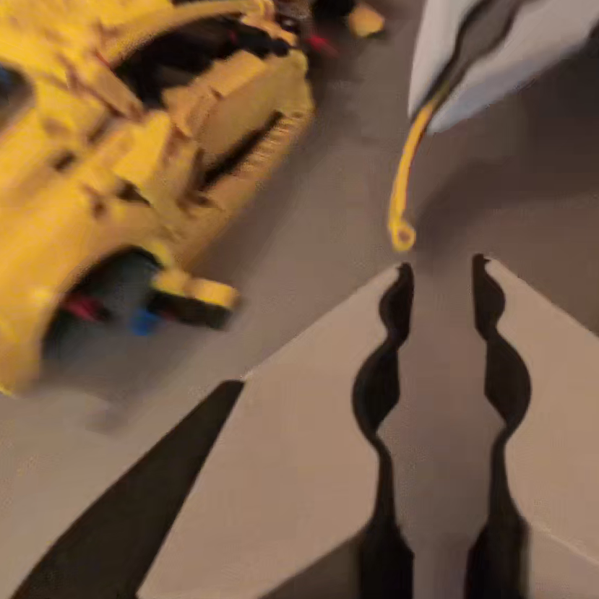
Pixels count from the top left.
**Question:** Which one's further back, the part-built yellow lego car at [58, 138] or the spot at pixel [514, 493]?
**Answer:** The part-built yellow lego car at [58, 138], by depth.

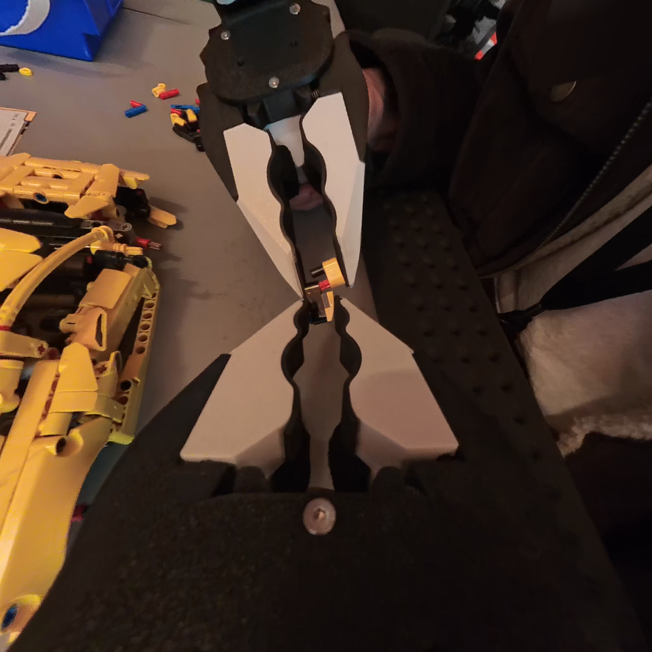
**Question:** Which one's further back, the connector at [324, 305] or the spot at pixel [255, 381]?
**Answer:** The connector at [324, 305], by depth.

